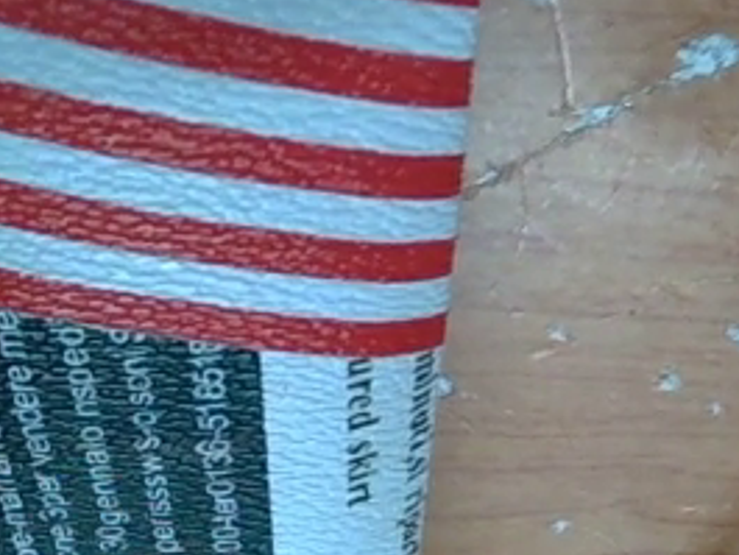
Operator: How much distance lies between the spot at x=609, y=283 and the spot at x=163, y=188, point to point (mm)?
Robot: 67 millimeters
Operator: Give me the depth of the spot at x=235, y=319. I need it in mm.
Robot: 92 millimeters
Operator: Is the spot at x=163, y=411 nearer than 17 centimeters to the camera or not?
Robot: yes
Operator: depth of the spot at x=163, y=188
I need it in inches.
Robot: 3.3 inches
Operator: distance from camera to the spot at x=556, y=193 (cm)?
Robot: 12.6 centimeters
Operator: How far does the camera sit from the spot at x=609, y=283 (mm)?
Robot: 134 millimeters
